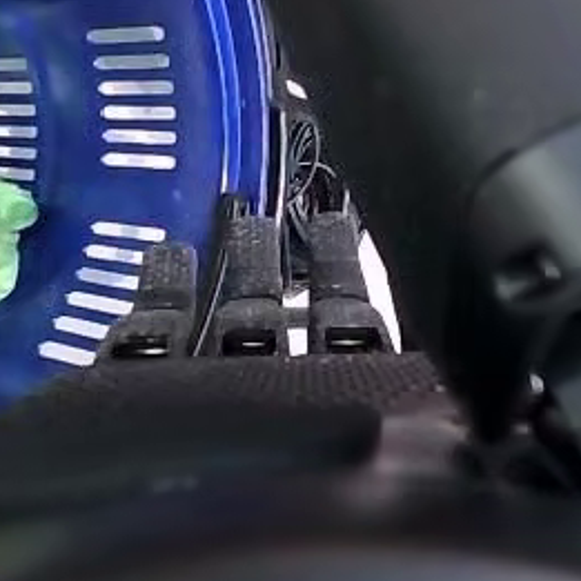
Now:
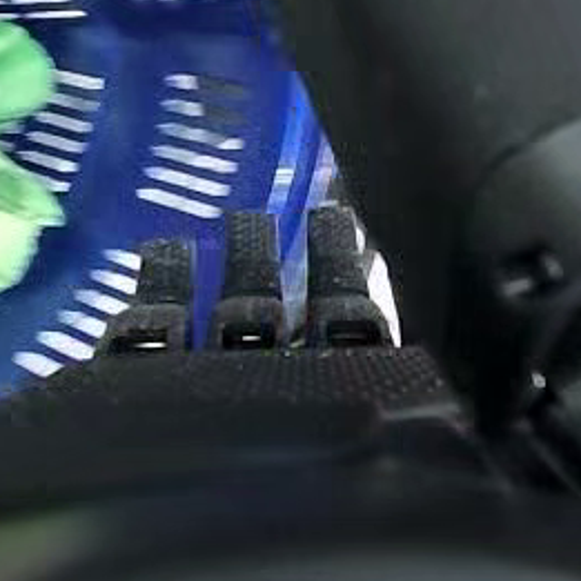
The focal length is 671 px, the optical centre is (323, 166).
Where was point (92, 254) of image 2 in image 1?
[78, 232]
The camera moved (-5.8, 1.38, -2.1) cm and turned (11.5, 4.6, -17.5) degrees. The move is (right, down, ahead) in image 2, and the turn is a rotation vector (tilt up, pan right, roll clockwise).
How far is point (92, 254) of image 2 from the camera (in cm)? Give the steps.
Match in image 1: (78, 232)
Lens distortion: small
Without the rotation = (78, 232) rotated by (-11.5, -4.6, 17.5) degrees = (-23, 283)
Parallax in x = -23 - 92 = -115 px
Pixels from centre = -23 - 323 = -346 px
Depth = (focal length · move right - pixels from centre · move ahead) / parallax = (671 · (-5.8) - (-346) · (-2.1)) / (-115) = (-3891.8 - 726.6) / (-115) = -4618.4 / (-115) = 40.2 cm
